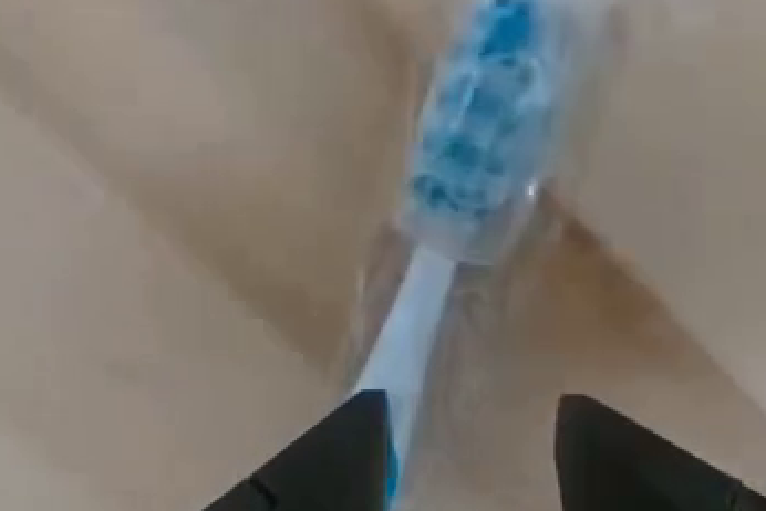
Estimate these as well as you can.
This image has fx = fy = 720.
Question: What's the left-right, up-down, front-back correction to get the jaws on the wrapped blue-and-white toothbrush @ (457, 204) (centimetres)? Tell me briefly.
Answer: The move is 0.5 centimeters to the left, 3.1 centimeters up and 0.7 centimeters forward.

